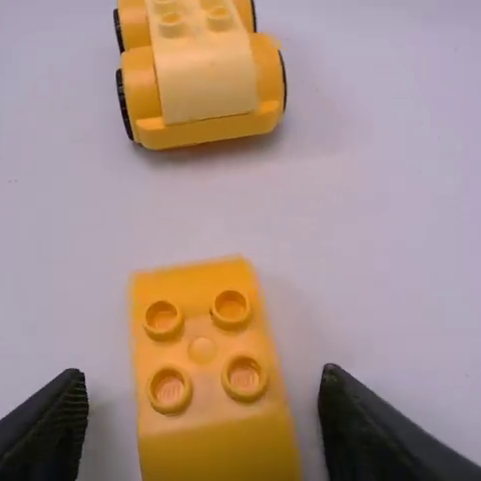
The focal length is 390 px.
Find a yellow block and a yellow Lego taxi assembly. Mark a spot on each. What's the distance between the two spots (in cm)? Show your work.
Yellow block: at (213, 415), depth ≈ 7.9 cm
Yellow Lego taxi assembly: at (200, 79), depth ≈ 12.7 cm
Gap in the image plane ≈ 8.8 cm
Depth gap = 12.7 - 7.9 = 4.8 cm
Total distance = √(gap in the image plane² + depth gap²) = √(8.8² + 4.8²) = 10.0 cm
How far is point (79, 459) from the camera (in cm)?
9.1
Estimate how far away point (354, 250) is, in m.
0.125
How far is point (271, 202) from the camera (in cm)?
13.8
